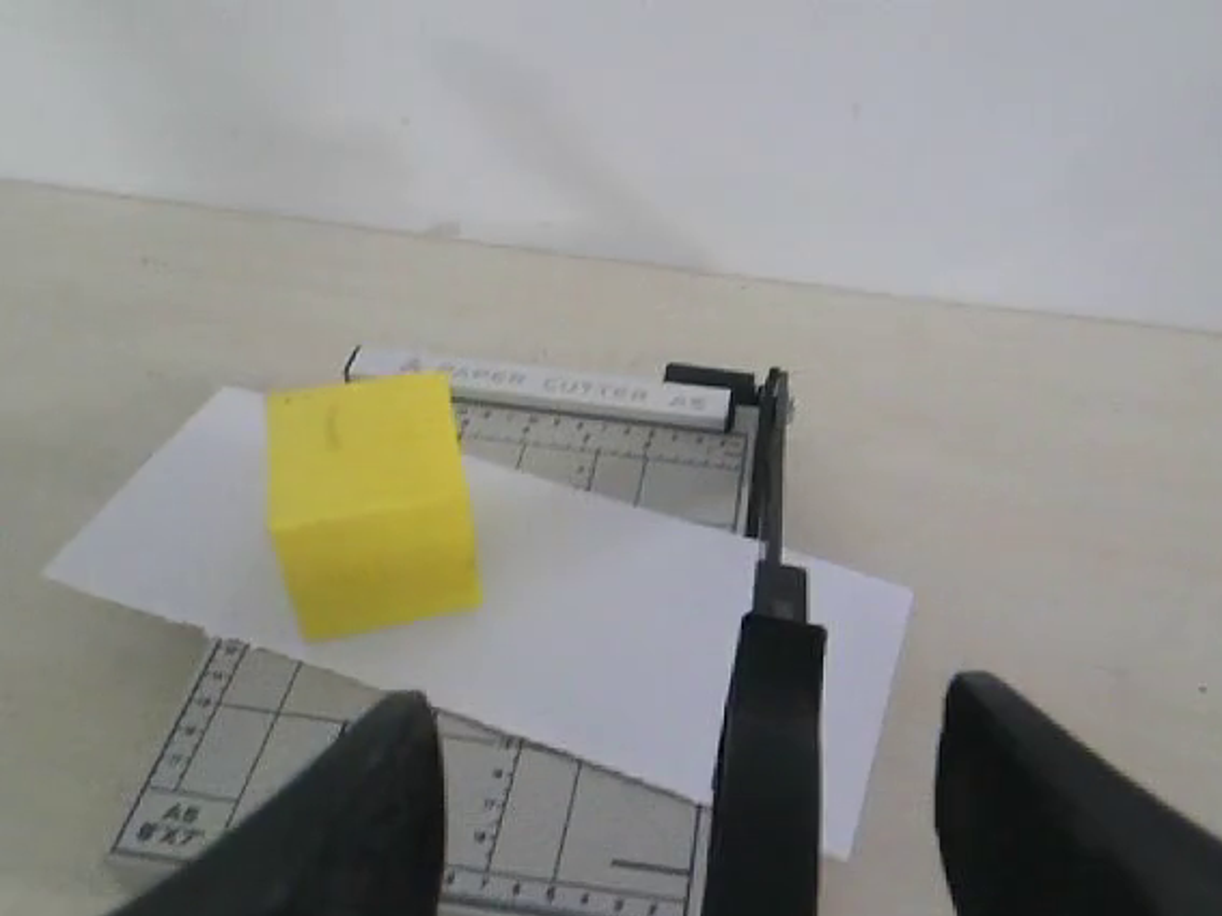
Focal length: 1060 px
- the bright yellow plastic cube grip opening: 60 millimetres
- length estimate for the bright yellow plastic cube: 84 millimetres
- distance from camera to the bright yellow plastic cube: 336 millimetres
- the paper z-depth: 370 millimetres
